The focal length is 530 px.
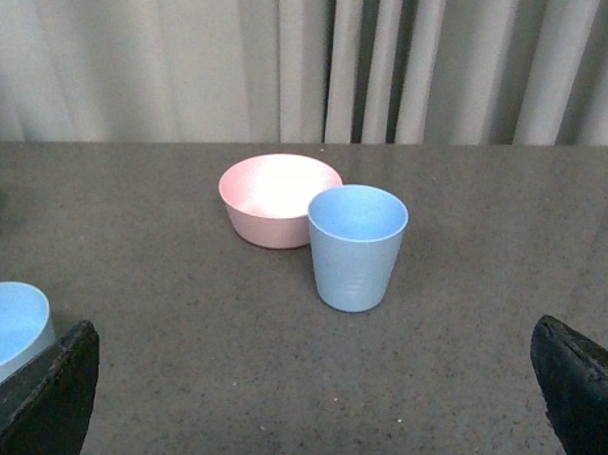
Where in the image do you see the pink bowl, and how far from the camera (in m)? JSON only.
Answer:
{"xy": [280, 196], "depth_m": 0.558}

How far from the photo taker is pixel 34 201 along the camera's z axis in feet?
1.81

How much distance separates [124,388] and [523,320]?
31.0cm

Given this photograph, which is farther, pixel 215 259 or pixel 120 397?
pixel 215 259

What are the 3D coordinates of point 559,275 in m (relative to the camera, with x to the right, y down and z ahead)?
(0.226, 0.042, 0.477)

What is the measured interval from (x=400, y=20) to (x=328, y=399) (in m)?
0.44

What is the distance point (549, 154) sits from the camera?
0.67 m

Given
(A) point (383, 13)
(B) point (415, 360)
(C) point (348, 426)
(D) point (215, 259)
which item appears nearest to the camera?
(C) point (348, 426)

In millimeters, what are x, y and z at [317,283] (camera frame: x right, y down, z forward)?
(11, 46, 432)

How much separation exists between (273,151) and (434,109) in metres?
0.21

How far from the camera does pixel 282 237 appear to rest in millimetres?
479

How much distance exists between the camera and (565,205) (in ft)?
1.87

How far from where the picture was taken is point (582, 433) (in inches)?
3.52

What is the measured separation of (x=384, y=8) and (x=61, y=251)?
1.405 feet

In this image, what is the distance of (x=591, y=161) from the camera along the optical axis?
65.4cm

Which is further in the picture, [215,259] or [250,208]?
[250,208]

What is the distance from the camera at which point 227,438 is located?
336 millimetres

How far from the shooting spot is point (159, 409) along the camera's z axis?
1.149ft
